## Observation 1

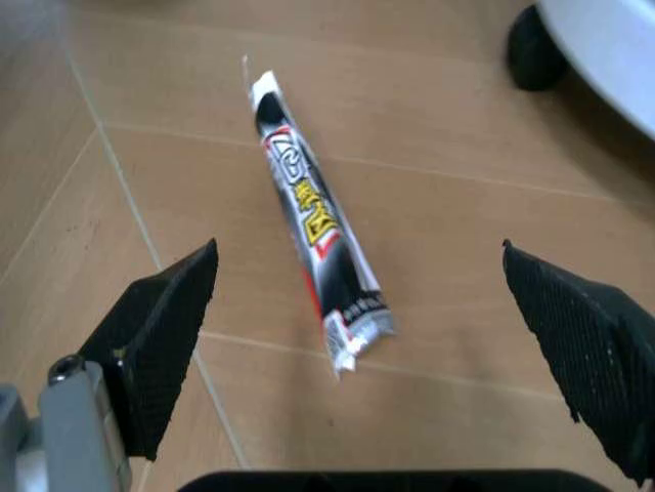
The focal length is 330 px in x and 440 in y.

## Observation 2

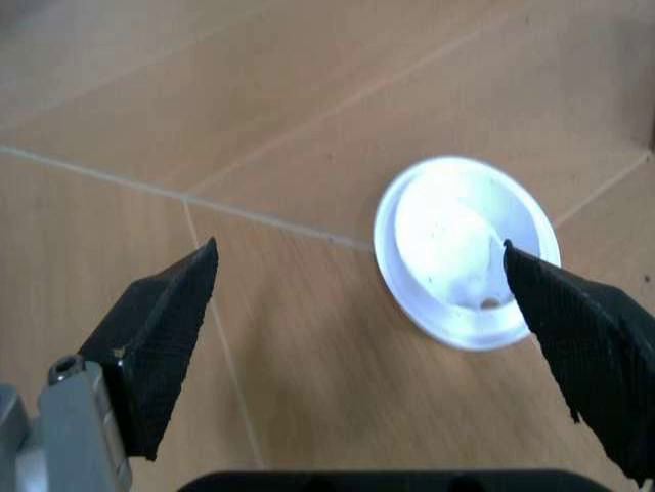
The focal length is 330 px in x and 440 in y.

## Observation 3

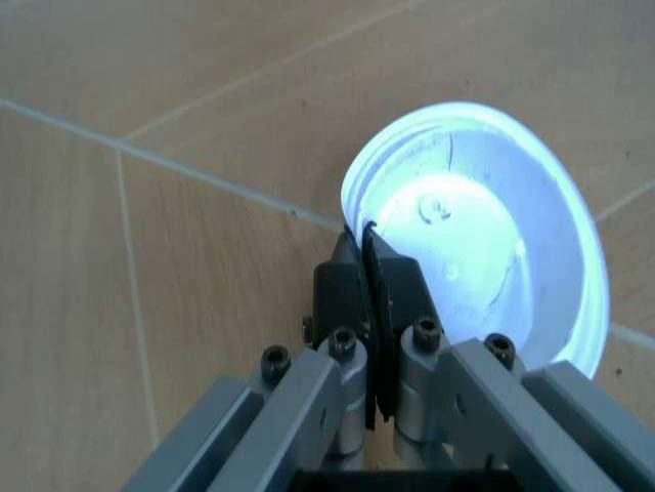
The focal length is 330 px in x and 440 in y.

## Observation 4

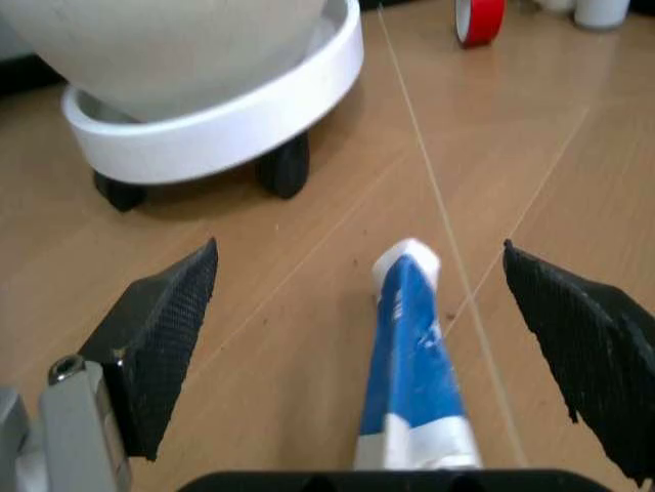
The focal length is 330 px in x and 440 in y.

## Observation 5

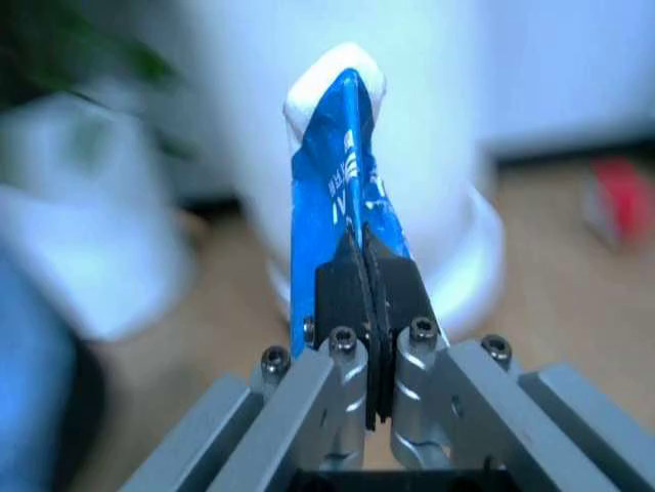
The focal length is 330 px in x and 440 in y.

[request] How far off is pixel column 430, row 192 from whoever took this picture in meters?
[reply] Approximately 0.439 m.
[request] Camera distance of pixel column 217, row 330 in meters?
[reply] Approximately 0.674 m.
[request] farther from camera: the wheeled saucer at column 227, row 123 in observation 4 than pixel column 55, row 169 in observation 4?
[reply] No.
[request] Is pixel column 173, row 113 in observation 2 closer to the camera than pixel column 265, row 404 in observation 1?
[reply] No.
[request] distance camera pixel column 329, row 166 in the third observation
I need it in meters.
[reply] Approximately 0.165 m.
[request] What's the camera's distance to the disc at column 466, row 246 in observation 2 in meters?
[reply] Approximately 0.199 m.
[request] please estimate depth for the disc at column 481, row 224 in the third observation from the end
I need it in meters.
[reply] Approximately 0.143 m.
